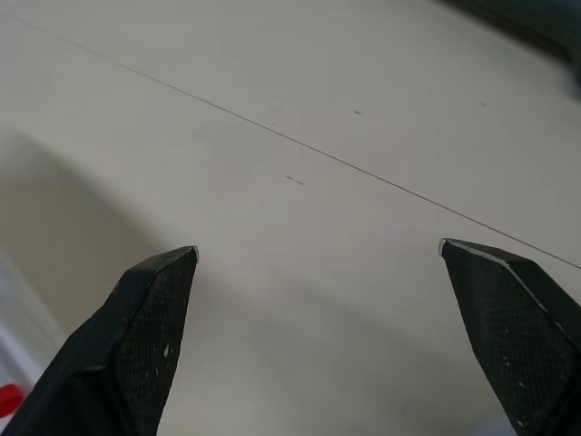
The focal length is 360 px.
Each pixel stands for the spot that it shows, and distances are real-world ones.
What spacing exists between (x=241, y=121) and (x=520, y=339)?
8.05 inches

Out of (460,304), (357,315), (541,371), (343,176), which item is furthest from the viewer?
(343,176)

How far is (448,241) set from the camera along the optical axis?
99 mm

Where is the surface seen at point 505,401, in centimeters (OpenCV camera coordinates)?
(4.6, 3.8, 7.4)

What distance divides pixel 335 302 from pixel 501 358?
0.089 metres

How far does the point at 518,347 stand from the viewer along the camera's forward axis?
0.226 feet

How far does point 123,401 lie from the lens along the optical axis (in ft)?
0.193

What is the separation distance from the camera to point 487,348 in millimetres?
80

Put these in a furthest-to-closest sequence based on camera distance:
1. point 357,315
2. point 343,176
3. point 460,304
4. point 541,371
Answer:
point 343,176 → point 357,315 → point 460,304 → point 541,371

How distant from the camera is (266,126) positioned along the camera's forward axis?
232 mm

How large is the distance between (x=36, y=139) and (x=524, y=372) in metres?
0.308

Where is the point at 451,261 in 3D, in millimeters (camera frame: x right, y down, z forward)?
(45, 11, 96)

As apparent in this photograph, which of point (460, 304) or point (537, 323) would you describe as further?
point (460, 304)

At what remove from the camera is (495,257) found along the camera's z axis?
0.077 m

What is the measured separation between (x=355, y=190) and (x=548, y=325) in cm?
14.4

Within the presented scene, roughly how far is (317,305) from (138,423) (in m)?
0.104

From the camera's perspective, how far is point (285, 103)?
0.784 ft

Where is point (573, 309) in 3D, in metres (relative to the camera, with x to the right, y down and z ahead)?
(0.051, 0.016, 0.062)

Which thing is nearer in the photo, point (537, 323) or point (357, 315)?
point (537, 323)

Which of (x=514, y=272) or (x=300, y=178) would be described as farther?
(x=300, y=178)

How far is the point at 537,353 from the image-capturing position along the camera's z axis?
64 millimetres

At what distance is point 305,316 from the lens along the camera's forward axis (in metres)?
0.156

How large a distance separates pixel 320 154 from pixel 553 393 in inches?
6.76
